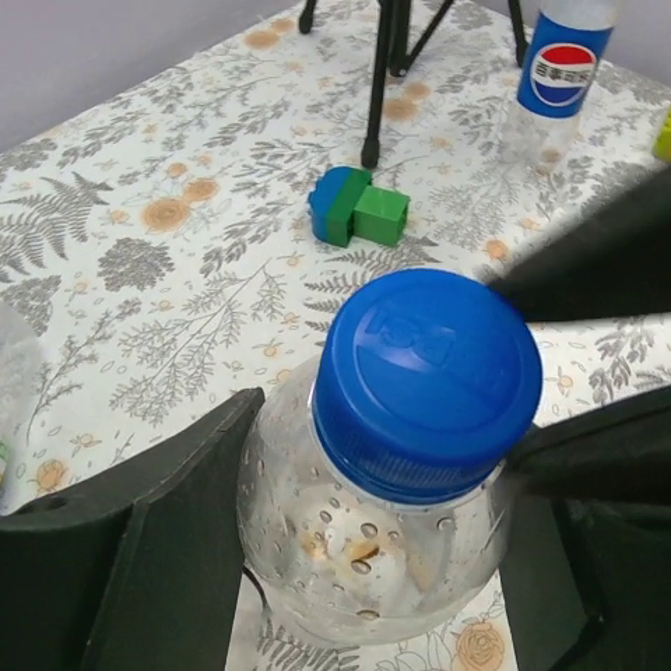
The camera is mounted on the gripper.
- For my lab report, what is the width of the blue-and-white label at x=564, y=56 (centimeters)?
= 5.5
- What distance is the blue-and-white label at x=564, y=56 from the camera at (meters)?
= 0.425
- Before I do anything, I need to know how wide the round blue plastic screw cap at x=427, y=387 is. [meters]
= 0.028
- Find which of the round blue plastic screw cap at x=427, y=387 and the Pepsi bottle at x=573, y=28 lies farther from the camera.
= Pepsi bottle
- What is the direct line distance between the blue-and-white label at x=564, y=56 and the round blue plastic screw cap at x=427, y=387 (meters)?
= 0.447
